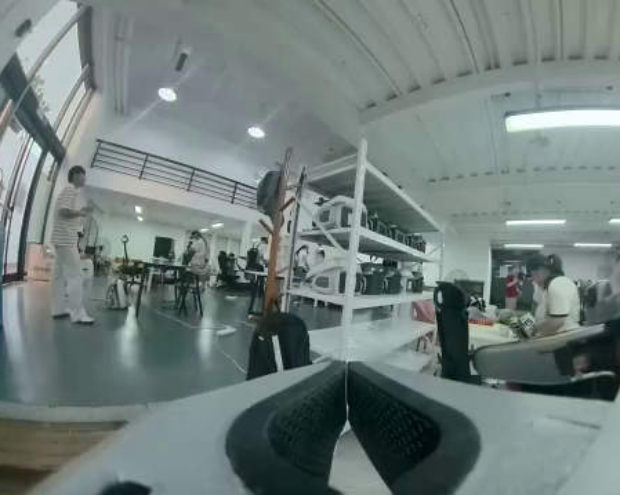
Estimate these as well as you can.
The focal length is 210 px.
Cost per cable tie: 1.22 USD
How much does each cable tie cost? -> Each cable tie costs 1.22 USD.
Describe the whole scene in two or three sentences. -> This is a wide-angle view of a bright, high-ceilinged room with a dark shiny floor, tall windows on the left and a railed upper level. A person in a striped top stands on the left, while others are gathered around tables further back and on the right. White shelves holding white and black items stand near the middle, behind a pair of black textured gripper jaws.
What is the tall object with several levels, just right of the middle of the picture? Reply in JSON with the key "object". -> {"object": "white shelving unit"}
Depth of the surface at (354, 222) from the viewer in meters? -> 1.15 m
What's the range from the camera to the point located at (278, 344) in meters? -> 0.83 m
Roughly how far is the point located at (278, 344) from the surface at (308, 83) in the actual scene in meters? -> 2.09 m
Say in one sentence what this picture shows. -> It shows a large indoor workspace with people standing and working around tables, a white shelving unit in the middle, and black gripper jaws in the foreground.
